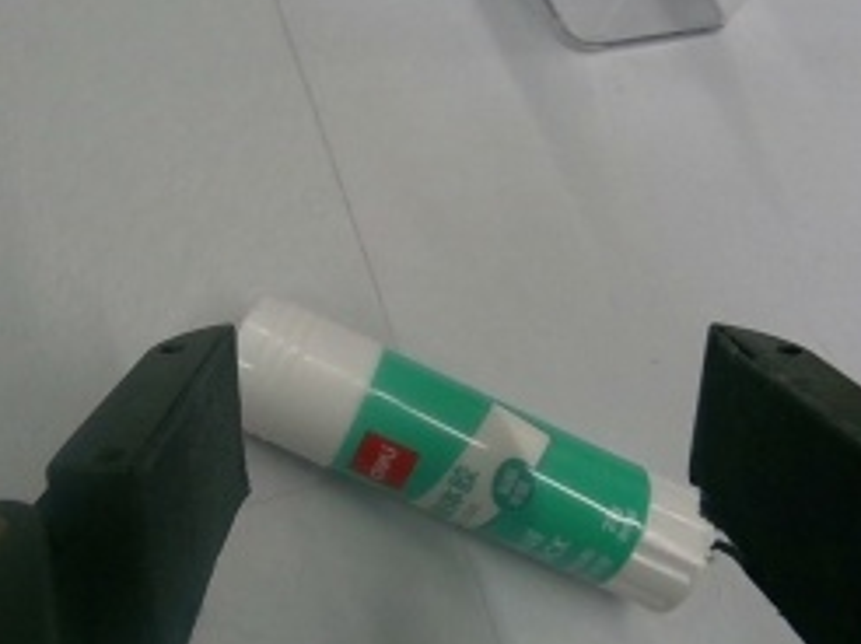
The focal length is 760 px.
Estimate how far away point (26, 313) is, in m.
0.151
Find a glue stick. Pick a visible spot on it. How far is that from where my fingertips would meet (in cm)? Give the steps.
Where the fingertips would meet: pixel (460, 394), depth ~ 11.2 cm
Glue stick: pixel (348, 404), depth ~ 13.6 cm
Ahead = object depth - fingertip depth = 13.6 - 11.2 = 2.4 cm
Right of the fingertips ~ -1.8 cm
Down from the fingertips ~ 0.4 cm
Distance = sqrt(ahead**2 + right**2 + down**2) = sqrt(2.4**2 + (-1.8)**2 + 0.4**2) = 3.0 cm
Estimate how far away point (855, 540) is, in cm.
7.2
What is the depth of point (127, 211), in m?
0.164
